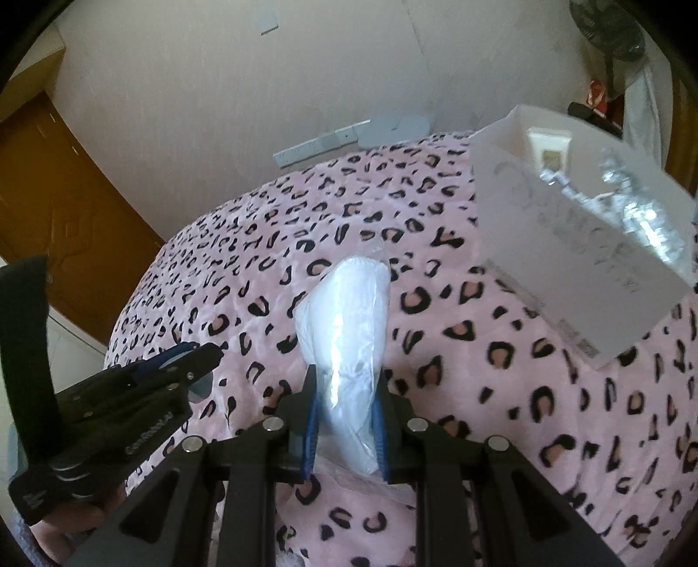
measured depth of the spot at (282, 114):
98 cm.
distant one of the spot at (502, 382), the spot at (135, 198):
The spot at (135, 198).
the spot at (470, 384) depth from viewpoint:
22 cm.
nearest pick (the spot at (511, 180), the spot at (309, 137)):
The spot at (511, 180).
